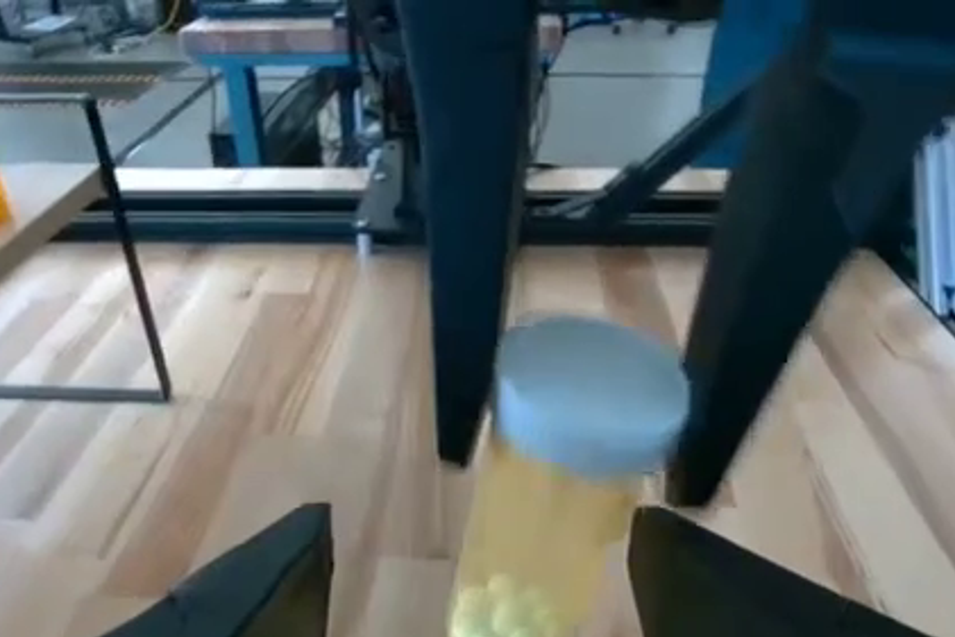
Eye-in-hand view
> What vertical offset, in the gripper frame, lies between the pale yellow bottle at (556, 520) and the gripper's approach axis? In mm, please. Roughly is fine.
Up: 5 millimeters
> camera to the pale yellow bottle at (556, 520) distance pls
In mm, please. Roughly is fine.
About 106 millimeters
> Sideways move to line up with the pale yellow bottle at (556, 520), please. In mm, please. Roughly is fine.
Right: 8 millimeters
